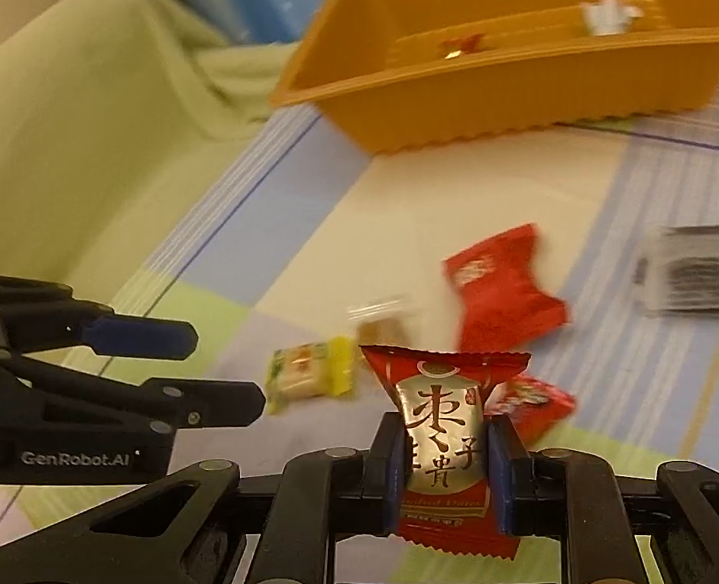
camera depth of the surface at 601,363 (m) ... 0.214
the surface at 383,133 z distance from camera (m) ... 0.328
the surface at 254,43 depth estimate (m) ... 1.196
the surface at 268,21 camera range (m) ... 1.132
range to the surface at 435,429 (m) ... 0.131
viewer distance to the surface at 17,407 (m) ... 0.142
